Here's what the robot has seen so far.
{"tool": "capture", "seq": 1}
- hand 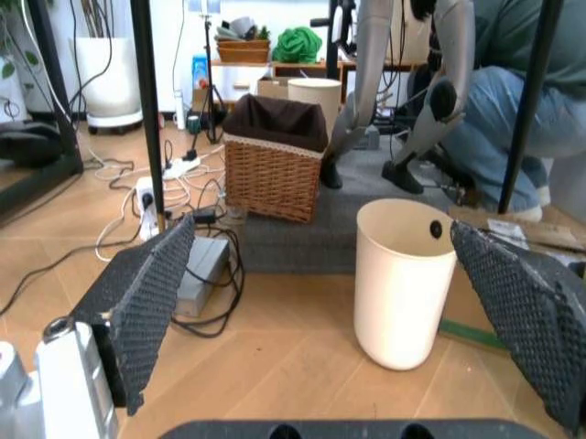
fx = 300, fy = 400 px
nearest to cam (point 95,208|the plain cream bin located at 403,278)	The plain cream bin located at 403,278
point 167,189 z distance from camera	148.7cm
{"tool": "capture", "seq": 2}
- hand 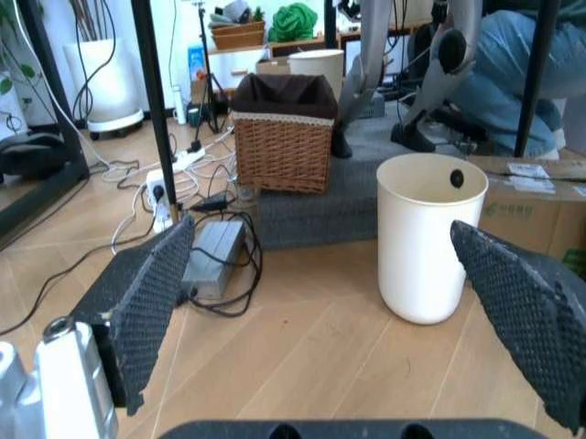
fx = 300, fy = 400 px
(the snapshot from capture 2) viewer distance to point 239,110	87.8cm
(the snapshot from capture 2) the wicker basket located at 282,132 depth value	90.3cm
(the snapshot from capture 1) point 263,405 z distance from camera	64.0cm
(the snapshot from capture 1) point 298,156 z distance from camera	91.3cm
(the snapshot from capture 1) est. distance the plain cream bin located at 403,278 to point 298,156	44.6cm
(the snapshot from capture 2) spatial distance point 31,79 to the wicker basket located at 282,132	252.0cm
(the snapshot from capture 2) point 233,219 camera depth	115.6cm
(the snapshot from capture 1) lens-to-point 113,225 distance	120.6cm
